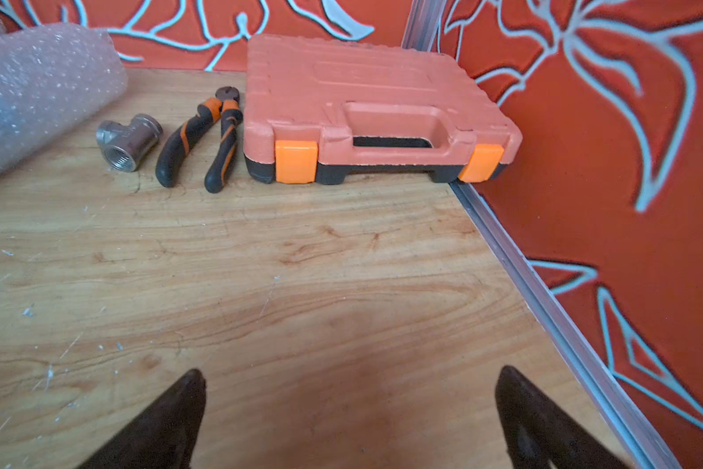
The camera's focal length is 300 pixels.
What's the sideways correction so the jaws line up with the metal pipe fitting @ (129, 138) (millimetres)? Leave out the unit. Positive means left.

192

How far past the fingertips, in the pointing direction, is the metal pipe fitting @ (129, 138) (millimetres)? Leave out the unit.

189

